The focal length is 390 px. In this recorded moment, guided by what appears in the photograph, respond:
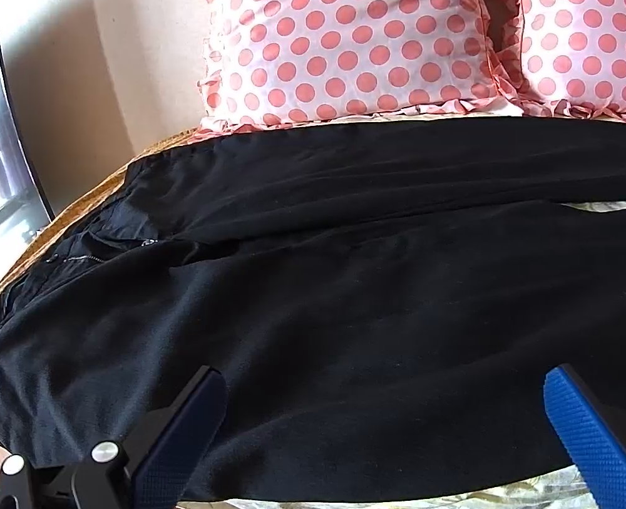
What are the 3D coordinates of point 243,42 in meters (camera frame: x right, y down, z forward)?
(-0.120, -0.322, 0.524)

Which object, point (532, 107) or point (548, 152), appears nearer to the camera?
point (548, 152)

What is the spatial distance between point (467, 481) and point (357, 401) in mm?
59

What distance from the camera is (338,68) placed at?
501 millimetres

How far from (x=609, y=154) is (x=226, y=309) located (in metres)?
0.386

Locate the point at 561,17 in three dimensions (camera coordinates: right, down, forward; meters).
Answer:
(0.332, -0.348, 0.385)

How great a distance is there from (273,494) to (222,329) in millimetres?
98

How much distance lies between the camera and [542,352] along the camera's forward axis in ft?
0.474

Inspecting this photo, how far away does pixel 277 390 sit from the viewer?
176 mm

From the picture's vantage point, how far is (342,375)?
17.5 centimetres

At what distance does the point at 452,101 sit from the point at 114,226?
448 millimetres

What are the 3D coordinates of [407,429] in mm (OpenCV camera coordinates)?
(36, 72, 142)

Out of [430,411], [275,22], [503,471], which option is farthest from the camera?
[275,22]

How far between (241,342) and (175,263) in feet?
0.358

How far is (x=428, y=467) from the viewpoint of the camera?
13.1 cm

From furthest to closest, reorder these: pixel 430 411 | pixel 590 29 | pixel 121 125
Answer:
pixel 121 125, pixel 590 29, pixel 430 411

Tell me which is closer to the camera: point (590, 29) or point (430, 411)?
point (430, 411)

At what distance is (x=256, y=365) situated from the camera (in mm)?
187

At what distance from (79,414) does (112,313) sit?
0.085m

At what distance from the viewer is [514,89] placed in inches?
17.83

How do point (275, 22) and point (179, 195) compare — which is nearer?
point (179, 195)

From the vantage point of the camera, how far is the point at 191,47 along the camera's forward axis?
0.653 metres

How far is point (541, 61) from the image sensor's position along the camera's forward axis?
43.7 cm
